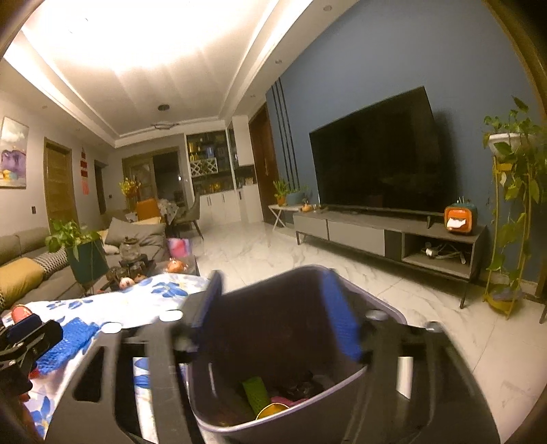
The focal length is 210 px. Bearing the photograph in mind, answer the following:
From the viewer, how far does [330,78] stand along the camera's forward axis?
5.799ft

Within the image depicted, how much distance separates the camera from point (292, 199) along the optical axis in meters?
2.674

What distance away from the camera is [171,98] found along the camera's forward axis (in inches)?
115.09

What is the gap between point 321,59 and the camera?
176.4 centimetres

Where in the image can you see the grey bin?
(333, 408)

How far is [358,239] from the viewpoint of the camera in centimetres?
149.4

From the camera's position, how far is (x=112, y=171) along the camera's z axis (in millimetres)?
3957

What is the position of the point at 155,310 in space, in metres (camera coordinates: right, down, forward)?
(-0.218, 0.159, 0.320)

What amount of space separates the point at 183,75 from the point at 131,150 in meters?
2.801

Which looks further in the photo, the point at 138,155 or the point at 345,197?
the point at 138,155

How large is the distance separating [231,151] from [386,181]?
4.172 meters

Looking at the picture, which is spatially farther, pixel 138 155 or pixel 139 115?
pixel 138 155

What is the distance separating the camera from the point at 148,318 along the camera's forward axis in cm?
29.3

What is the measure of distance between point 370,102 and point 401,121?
482 mm

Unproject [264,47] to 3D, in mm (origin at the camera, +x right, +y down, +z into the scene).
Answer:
(-125, -2314, 2045)

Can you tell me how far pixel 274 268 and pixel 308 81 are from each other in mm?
2189

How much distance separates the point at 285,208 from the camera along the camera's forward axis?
105.19 inches

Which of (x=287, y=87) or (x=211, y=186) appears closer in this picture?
(x=287, y=87)
